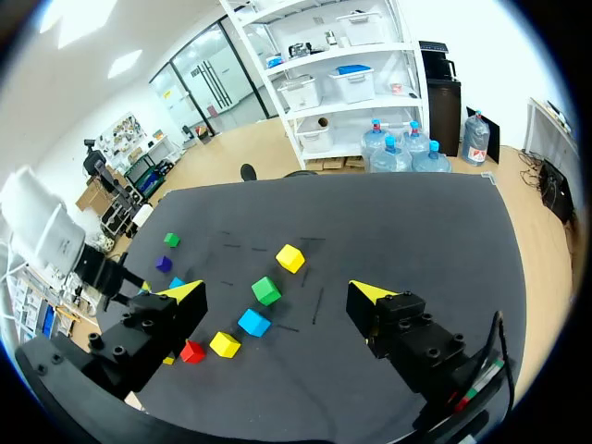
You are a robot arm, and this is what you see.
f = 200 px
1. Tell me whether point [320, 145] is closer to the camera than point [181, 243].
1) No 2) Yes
1
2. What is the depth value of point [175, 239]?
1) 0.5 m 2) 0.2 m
1
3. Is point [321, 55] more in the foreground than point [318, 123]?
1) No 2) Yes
2
